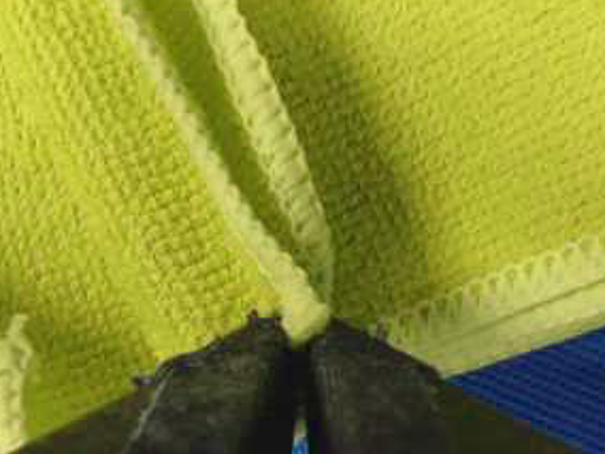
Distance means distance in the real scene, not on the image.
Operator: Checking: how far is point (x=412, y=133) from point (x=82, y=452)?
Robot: 74 millimetres
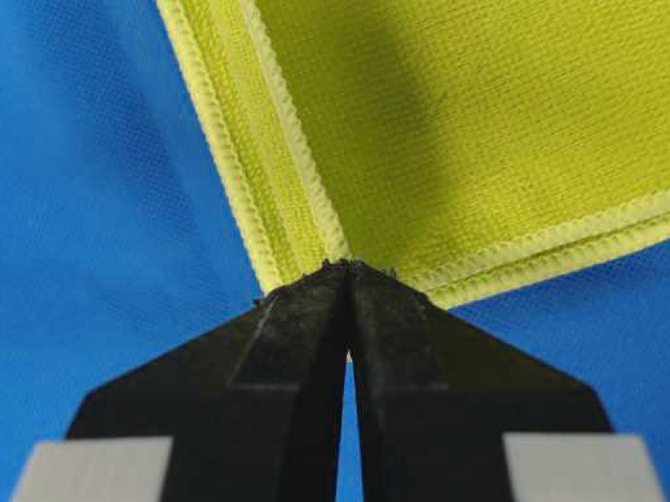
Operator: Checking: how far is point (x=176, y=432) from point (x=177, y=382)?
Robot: 11 millimetres
